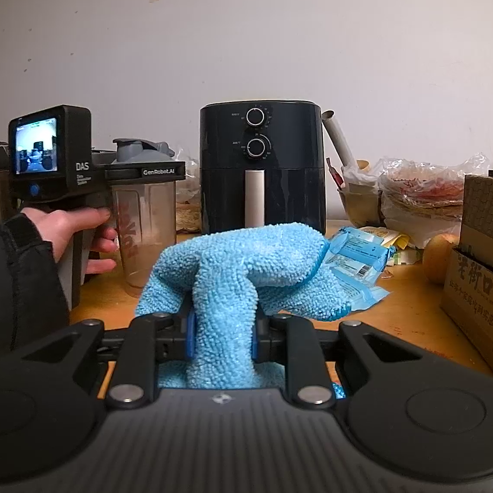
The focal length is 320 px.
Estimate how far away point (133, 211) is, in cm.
38.9
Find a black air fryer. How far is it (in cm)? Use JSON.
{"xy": [261, 150], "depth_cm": 56.3}
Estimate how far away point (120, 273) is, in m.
0.502
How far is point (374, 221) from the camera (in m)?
0.692
